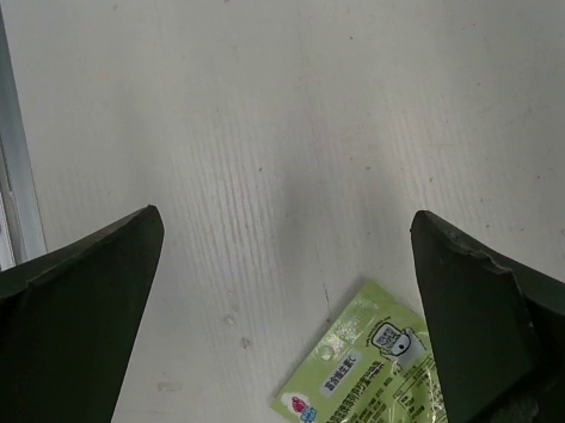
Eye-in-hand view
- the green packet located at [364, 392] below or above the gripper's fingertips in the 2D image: Below
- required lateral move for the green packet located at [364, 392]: Right
